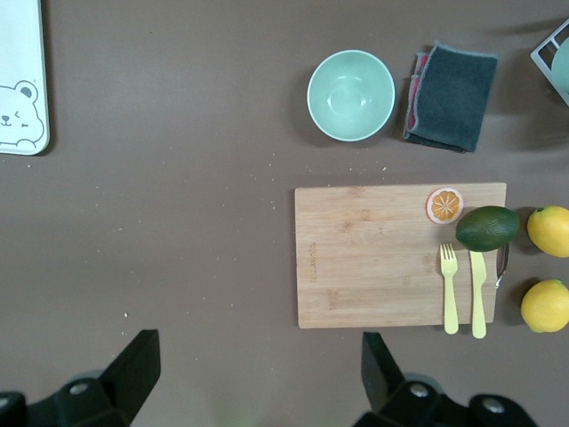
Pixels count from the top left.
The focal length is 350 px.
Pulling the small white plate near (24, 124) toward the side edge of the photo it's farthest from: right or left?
right
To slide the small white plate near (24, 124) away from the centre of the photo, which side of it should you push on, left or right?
right
